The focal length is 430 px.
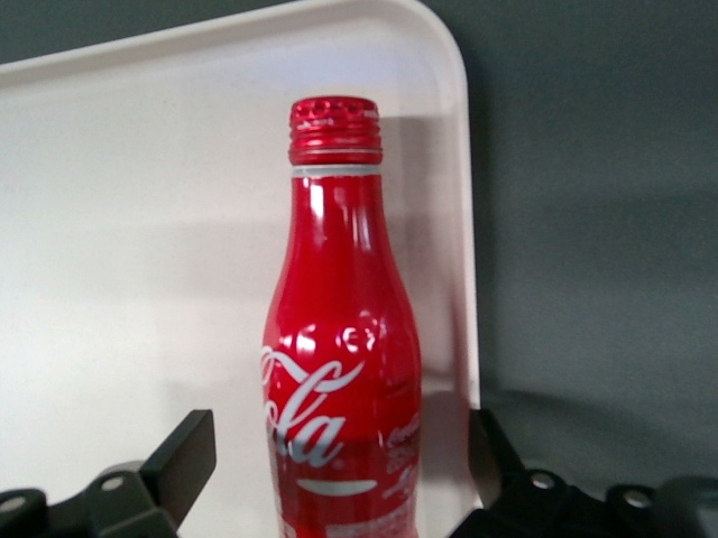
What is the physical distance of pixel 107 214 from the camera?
0.652 ft

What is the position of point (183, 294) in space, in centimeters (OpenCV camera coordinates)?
(-8.2, 1.1, 19.5)

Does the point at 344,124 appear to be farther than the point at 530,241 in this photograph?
No

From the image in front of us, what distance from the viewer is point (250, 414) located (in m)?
0.196

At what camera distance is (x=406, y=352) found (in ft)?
0.453

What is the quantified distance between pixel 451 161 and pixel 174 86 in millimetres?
120

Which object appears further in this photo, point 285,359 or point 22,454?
point 22,454

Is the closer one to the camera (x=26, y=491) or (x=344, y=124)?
(x=26, y=491)

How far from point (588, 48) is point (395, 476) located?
0.509 feet

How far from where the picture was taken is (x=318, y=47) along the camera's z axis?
16.4 cm

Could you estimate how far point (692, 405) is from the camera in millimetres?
150

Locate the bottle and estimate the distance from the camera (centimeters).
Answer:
[339,337], 12.9 centimeters

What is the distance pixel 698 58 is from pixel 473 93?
6.9 cm

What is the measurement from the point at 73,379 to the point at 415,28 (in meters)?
0.230

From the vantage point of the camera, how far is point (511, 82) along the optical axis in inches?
5.89

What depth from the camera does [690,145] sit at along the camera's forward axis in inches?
5.47

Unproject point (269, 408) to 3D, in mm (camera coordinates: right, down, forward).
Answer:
(-31, 46, 141)

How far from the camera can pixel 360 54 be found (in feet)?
0.526
